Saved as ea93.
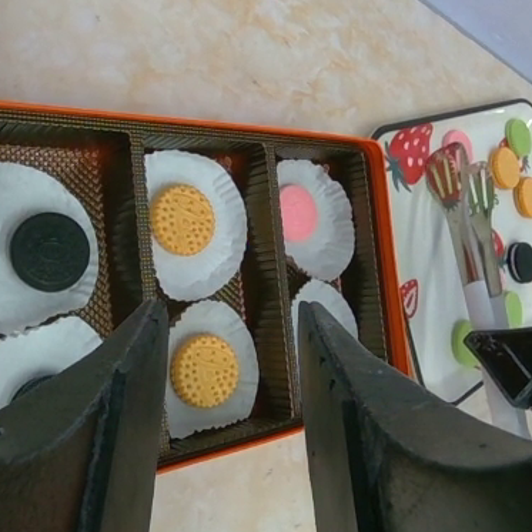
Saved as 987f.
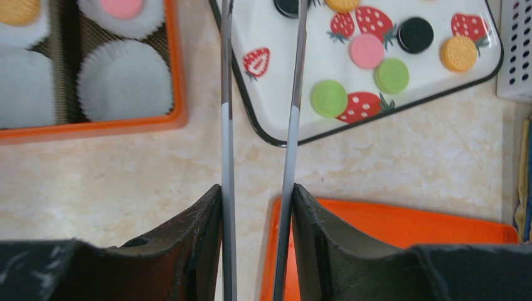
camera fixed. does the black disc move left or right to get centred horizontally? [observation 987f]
left
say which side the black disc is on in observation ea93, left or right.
left
